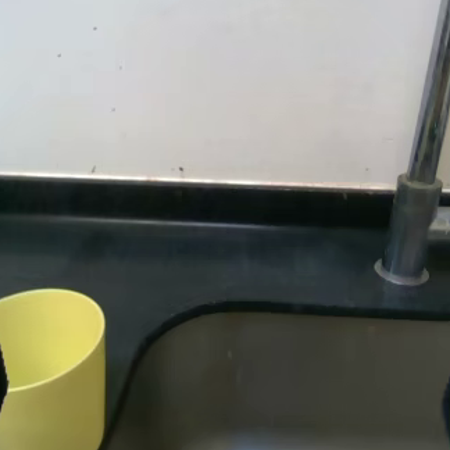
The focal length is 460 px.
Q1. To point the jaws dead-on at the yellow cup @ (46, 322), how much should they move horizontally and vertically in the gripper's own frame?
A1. 0.107 metres to the left, 0.106 metres down

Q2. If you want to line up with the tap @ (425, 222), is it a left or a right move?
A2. right

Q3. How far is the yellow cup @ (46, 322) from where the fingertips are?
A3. roughly 0.201 metres

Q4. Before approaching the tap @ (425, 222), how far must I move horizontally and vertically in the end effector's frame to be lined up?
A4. 0.172 metres to the right, 0.120 metres down

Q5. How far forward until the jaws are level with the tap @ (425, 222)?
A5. roughly 0.283 metres

